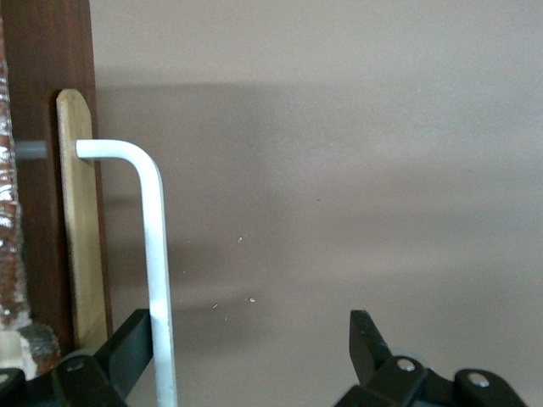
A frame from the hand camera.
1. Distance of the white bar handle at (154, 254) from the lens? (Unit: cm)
13.4 centimeters
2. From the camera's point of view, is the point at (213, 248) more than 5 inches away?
yes
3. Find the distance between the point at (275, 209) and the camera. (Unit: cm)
28.7 centimeters
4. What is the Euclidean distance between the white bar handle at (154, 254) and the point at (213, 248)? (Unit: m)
0.149 meters
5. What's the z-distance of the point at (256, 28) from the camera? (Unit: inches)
11.0 inches
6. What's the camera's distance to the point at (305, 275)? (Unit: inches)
11.5 inches
